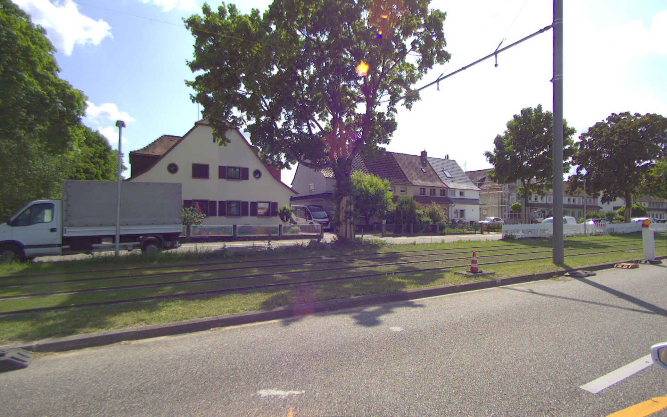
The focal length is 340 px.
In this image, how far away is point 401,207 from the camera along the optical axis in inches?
1322

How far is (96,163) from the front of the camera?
37.2m

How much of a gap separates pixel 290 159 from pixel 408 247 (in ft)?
35.8

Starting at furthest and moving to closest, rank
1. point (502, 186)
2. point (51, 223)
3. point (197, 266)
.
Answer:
1. point (502, 186)
2. point (51, 223)
3. point (197, 266)

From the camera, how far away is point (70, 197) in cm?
1182

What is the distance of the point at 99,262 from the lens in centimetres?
1057

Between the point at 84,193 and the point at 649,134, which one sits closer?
the point at 84,193

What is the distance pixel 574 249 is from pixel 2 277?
20.4 meters

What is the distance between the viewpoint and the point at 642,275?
9.06 metres

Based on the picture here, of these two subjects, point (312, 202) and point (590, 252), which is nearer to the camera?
point (590, 252)

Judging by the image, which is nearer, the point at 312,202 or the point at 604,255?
the point at 604,255

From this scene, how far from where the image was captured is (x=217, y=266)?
32.9 ft

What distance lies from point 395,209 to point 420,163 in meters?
21.4

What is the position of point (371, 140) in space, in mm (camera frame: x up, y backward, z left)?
(3799, -19206, -2021)

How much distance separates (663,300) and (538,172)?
835 inches

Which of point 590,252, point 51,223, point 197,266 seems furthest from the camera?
point 590,252

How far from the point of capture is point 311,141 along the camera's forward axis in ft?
56.7

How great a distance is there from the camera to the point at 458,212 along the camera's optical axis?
49.2 metres

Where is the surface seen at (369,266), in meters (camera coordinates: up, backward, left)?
(-1.62, -10.38, -1.02)

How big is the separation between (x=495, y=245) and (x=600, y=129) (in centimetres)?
2567

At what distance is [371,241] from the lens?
17.6 m

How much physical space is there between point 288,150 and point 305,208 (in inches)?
743

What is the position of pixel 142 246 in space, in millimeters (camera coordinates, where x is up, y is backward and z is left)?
(-1287, -12832, 7240)
